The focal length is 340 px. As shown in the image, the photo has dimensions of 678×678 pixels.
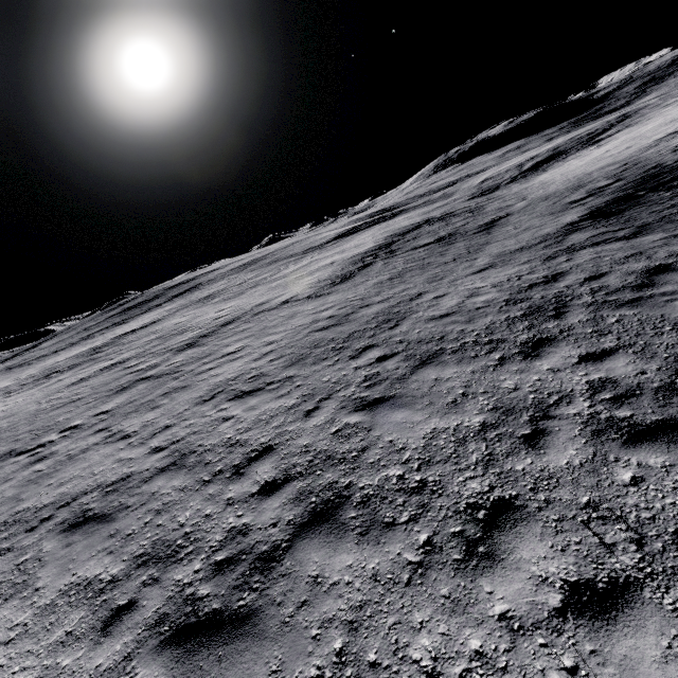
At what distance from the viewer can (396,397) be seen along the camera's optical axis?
6574 millimetres

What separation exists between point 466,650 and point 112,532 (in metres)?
5.75

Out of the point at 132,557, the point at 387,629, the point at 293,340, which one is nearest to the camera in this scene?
the point at 387,629

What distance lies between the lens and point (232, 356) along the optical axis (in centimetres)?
1303

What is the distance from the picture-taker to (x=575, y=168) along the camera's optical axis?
22.8 metres

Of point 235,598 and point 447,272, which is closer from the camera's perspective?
point 235,598

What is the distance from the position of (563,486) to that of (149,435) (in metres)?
9.06

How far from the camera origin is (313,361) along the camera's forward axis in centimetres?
972

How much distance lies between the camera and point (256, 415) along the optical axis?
7.84 metres

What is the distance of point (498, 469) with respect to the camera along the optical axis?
433cm

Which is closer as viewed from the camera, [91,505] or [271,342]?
[91,505]

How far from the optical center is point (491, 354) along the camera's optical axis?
6930mm

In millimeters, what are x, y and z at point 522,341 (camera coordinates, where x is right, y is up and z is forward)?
(3787, -55, 6984)

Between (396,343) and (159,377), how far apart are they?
1045cm

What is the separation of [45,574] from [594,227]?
57.1ft

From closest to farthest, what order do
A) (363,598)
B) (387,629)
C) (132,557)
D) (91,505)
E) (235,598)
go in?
(387,629), (363,598), (235,598), (132,557), (91,505)

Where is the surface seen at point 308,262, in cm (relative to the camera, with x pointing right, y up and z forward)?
(-285, 725, 3200)

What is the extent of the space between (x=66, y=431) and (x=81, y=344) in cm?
4059

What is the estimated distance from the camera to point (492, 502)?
13.0 ft

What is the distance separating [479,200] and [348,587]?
104ft

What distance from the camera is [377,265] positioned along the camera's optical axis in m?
19.3

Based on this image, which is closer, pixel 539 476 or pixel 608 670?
pixel 608 670

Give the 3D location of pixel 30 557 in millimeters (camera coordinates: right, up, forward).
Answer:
(-5370, -3804, 5895)
